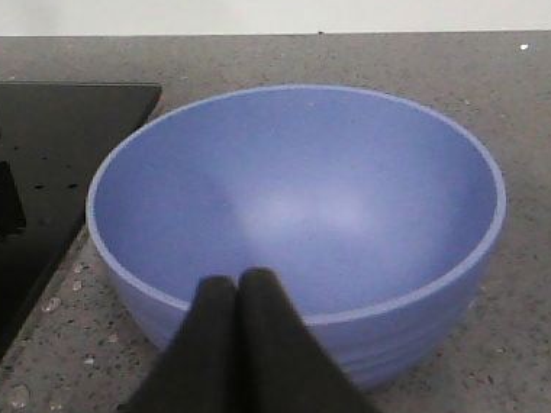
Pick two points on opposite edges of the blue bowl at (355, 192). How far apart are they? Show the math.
Actual size ≈ 13.8 cm
Opposite edges: (92, 184), (483, 262)
Size in the image = √((483 - 92)² + (262 - 184)²) = 399 px
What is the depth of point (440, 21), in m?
0.559
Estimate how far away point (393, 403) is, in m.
0.256
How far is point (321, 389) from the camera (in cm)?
7.9
